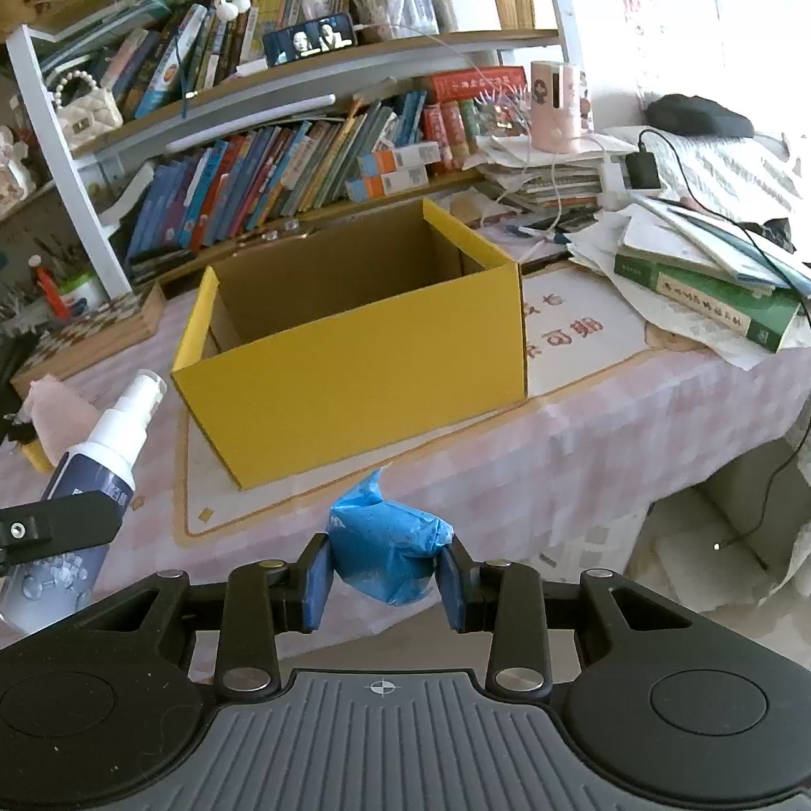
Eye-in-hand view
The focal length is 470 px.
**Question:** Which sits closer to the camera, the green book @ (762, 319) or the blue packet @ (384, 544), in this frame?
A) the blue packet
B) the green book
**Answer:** A) the blue packet

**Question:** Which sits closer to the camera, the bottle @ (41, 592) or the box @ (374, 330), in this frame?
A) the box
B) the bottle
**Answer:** B) the bottle

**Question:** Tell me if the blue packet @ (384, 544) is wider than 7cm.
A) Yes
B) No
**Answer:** B) No

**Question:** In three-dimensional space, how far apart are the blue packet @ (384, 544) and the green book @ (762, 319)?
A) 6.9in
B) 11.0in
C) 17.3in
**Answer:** C) 17.3in

